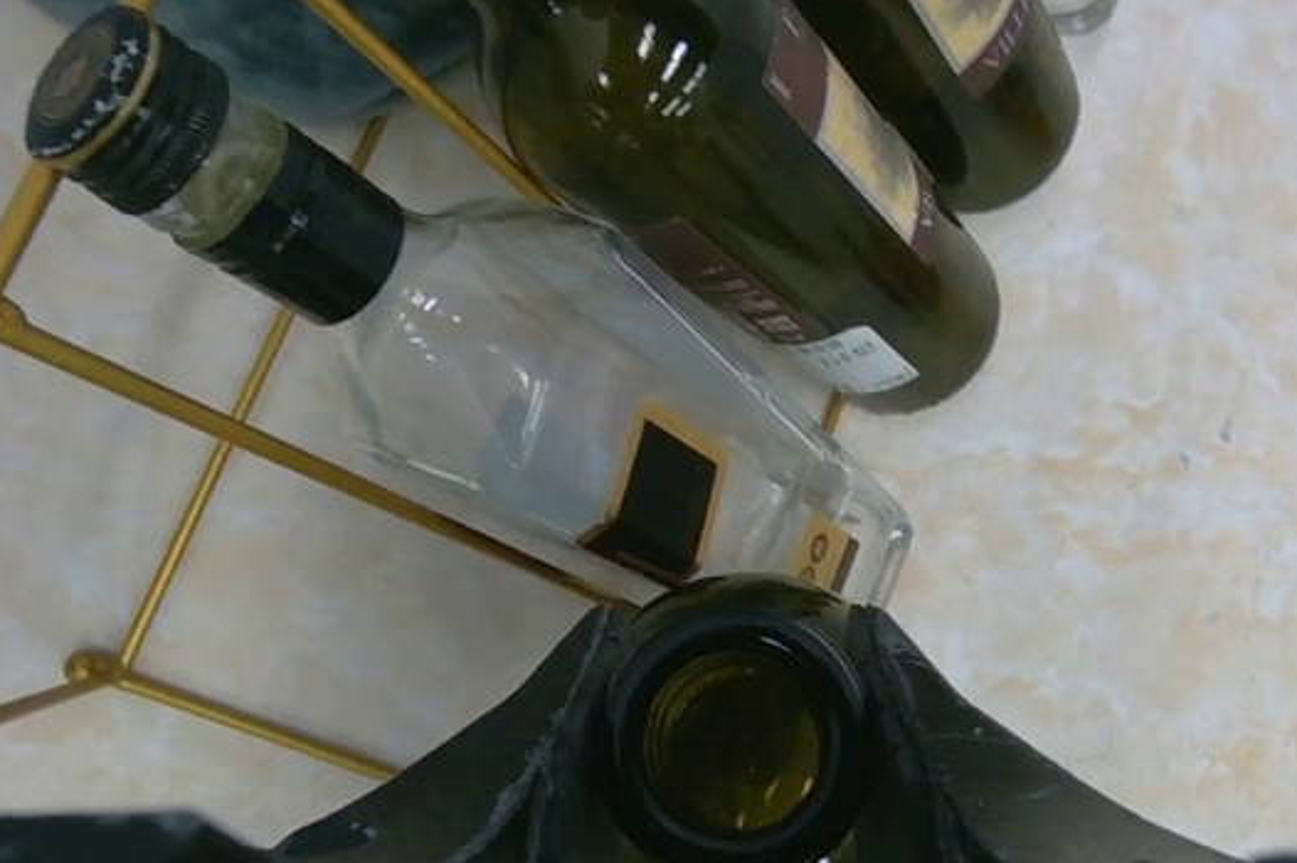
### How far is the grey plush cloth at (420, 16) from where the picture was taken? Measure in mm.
Roughly 342 mm from the viewpoint.

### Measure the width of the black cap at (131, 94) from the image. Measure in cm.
Roughly 2.5 cm.

